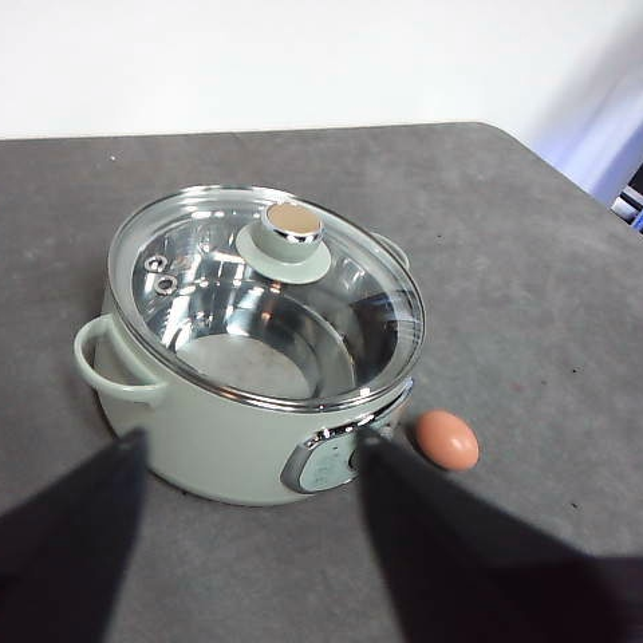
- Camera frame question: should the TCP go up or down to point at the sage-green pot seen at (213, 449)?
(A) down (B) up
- (A)
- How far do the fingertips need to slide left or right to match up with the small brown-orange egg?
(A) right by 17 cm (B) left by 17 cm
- (A)
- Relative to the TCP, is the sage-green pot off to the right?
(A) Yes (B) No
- (B)
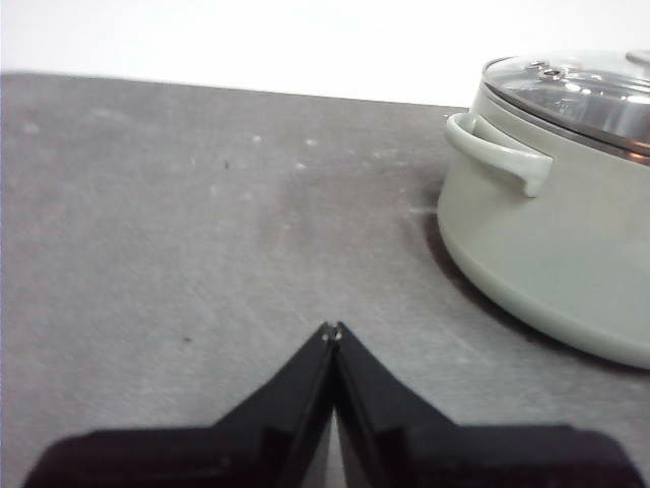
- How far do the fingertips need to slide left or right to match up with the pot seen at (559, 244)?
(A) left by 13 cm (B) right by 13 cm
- (B)
